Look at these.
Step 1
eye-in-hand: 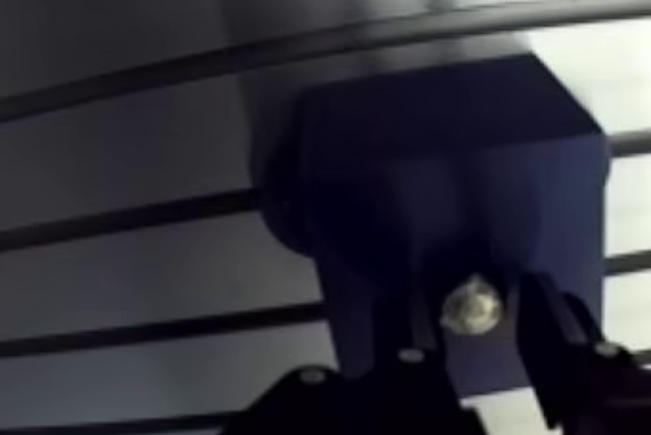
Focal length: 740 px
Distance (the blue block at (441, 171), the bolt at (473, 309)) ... 3.5cm
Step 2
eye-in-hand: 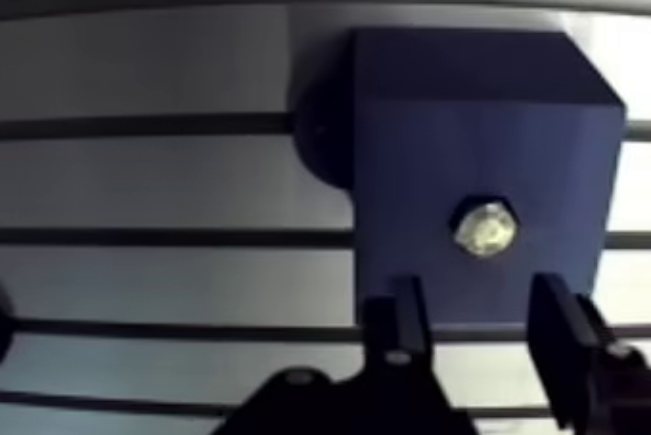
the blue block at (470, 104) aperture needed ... 7.4cm
